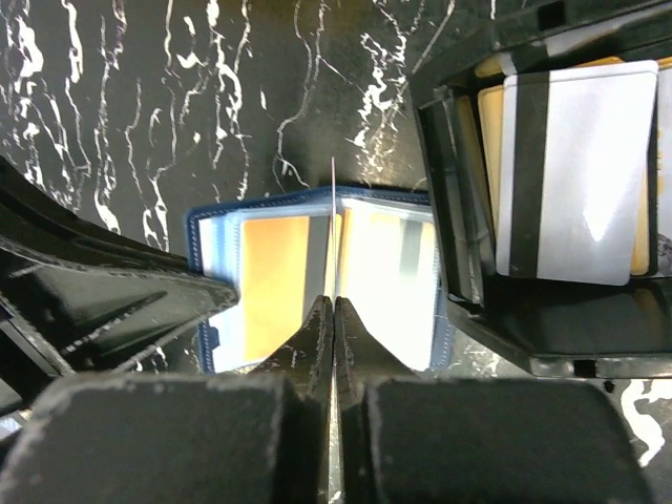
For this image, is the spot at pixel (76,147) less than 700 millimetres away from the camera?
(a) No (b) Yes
b

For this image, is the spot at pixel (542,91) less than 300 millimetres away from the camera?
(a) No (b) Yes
b

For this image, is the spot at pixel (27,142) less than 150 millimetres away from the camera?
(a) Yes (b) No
b

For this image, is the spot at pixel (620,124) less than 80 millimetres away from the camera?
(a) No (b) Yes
a

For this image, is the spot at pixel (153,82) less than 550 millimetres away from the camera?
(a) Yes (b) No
a

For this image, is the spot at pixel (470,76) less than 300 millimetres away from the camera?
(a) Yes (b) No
a

